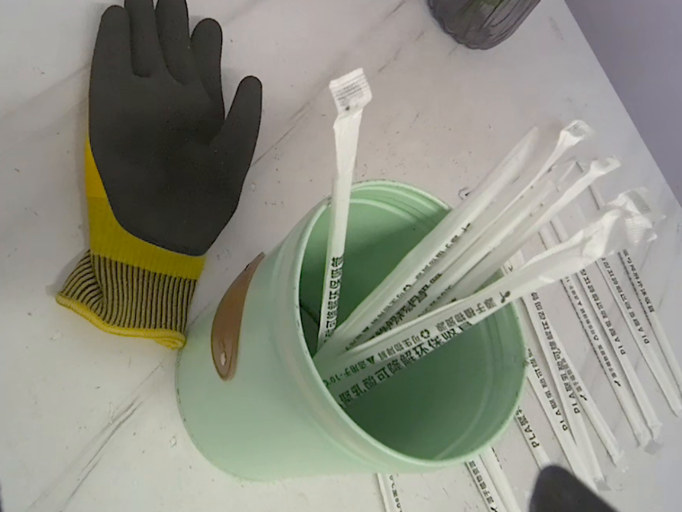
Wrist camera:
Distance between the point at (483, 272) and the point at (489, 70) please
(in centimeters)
40.0 centimeters
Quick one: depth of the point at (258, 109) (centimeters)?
35.9 centimeters
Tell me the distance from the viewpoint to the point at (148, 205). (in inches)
12.1 inches
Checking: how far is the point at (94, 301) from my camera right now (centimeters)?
28.3 centimeters
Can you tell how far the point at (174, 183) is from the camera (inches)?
12.8 inches
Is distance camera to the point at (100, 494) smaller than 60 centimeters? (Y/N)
Y
